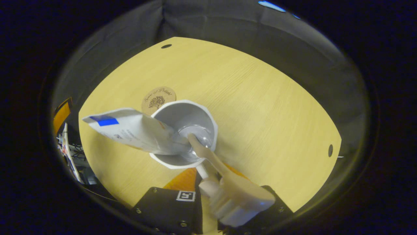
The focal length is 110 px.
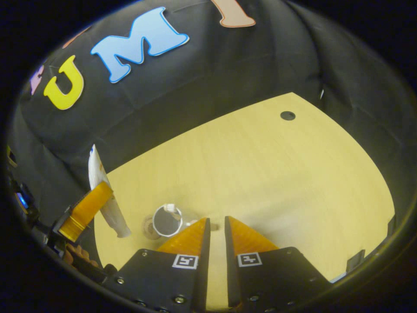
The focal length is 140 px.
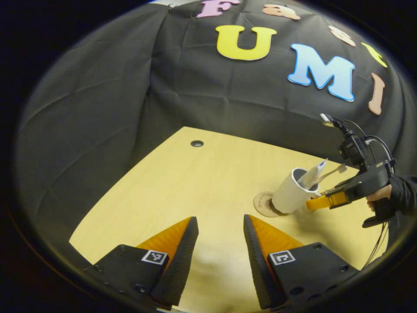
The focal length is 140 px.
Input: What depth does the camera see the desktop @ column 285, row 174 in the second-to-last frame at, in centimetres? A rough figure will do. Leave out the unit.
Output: 31
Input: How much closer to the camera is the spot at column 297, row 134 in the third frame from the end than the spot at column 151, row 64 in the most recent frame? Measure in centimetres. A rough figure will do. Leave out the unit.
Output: 56
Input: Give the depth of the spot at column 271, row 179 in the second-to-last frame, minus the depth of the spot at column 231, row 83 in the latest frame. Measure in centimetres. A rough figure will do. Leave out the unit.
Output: -39
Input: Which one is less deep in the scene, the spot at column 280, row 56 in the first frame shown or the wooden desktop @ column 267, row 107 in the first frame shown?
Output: wooden desktop @ column 267, row 107 in the first frame shown
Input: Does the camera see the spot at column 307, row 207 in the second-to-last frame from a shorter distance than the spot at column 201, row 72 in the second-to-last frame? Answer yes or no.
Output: yes
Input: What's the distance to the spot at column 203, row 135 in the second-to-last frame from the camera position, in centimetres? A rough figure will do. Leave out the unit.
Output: 50
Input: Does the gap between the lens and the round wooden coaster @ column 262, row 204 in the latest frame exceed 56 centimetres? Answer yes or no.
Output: no
